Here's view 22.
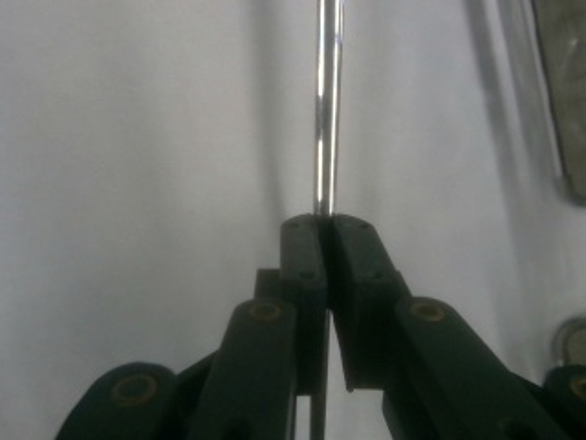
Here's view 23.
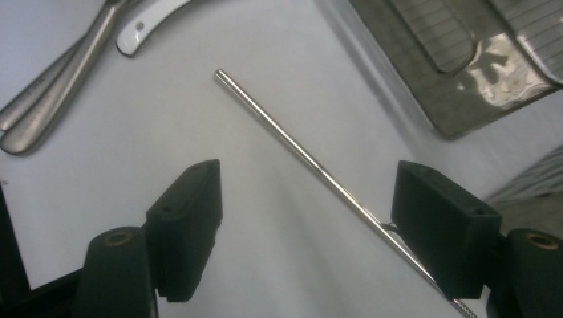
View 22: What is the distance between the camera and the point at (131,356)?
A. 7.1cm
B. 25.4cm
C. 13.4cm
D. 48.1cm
C.
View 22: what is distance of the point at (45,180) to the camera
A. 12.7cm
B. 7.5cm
A.
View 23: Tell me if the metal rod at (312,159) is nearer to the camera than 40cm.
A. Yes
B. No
A.
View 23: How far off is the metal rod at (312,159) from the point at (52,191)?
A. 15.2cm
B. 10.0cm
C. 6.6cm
A.
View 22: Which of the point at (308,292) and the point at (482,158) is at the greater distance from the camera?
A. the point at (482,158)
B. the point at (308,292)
A.
